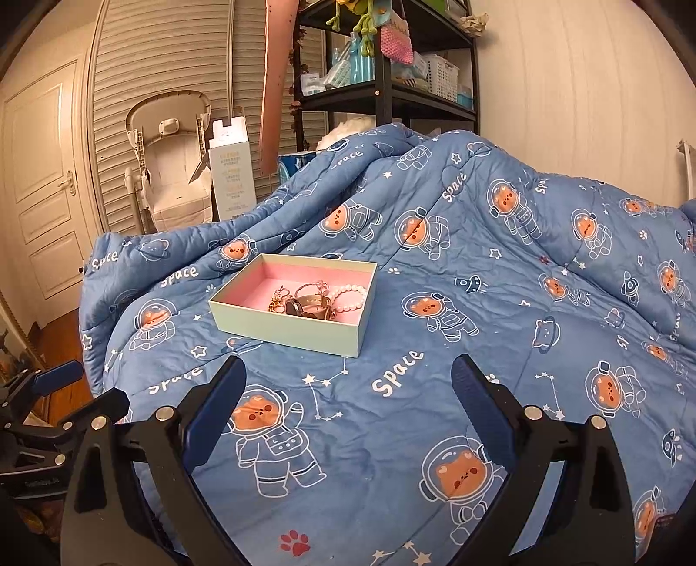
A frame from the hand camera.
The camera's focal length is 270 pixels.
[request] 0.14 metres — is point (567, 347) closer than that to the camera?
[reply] nope
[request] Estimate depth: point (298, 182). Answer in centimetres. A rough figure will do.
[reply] 58 centimetres
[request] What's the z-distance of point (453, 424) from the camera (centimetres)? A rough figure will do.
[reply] 21 centimetres
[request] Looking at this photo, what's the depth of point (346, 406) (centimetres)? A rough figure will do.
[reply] 24 centimetres
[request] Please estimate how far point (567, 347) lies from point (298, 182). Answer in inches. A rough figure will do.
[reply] 24 inches
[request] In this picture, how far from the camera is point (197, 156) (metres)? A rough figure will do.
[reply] 1.17 metres
